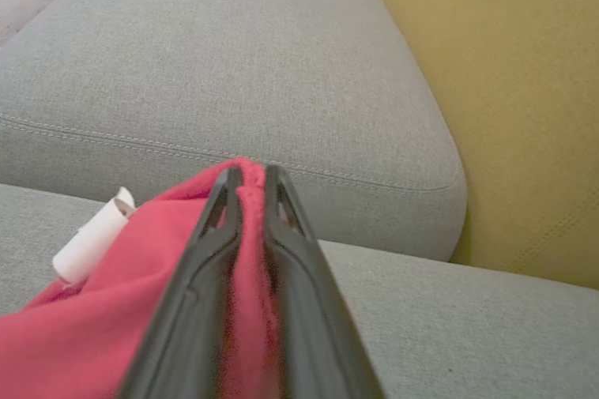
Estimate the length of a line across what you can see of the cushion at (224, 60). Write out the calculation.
Physical span ≈ 51.0 cm
Endpoints: (26, 26), (432, 97)
Span in the image = √((432 - 26)² + (97 - 26)²) = 412 px
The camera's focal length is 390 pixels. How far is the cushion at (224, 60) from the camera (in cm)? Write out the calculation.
Depth = focal length × physical span / span in the image = 390 × 51.0 / 412 = 48.3 cm
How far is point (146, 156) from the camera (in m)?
0.372
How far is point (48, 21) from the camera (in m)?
0.469
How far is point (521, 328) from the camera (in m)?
0.255
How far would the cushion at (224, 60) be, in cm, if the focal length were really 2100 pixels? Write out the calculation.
Depth = focal length × physical span / span in the image = 2100 × 51.0 / 412 = 260.0 cm
